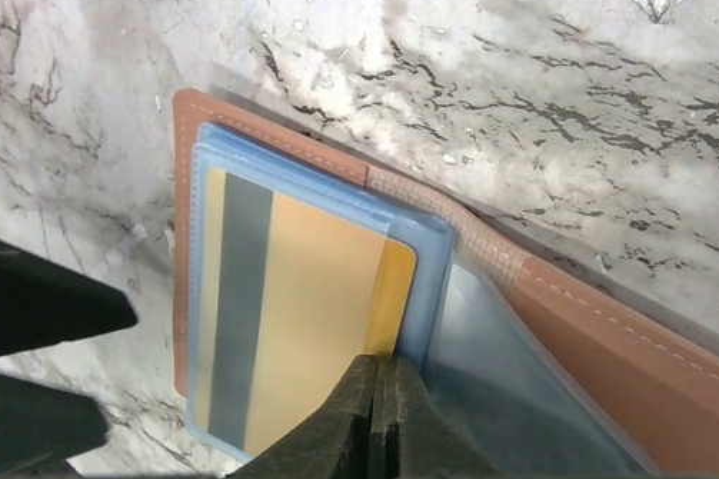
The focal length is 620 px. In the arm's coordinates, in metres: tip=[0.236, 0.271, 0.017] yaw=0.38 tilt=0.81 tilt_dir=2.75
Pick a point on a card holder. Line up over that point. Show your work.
Card holder: pixel (688, 381)
Spot straight below the gripper: (402, 356)
Offset right in the image: about 0.066 m
Offset up in the image: about 0.015 m (measured in the arm's xy plane; from this camera angle, the point appears below the landing spot)
Image right, in the arm's axes = (cos(yaw), sin(yaw)) = (cos(0.38), sin(0.38)) = (0.929, 0.371)
Image up, in the arm's axes = (-sin(yaw), cos(yaw)) = (-0.371, 0.929)
Move = offset right * image right + offset up * image up = 0.066 * (0.929, 0.371) + 0.015 * (-0.371, 0.929) = (0.056, 0.038) m
Goal = tip + move = (0.236, 0.271) + (0.056, 0.038) = (0.292, 0.309) m
Length of the move = sqrt(0.056^2 + 0.038^2) = 0.068 m
Lined up before the move (within 0.02 m)? 0.068 >= 0.02, so no
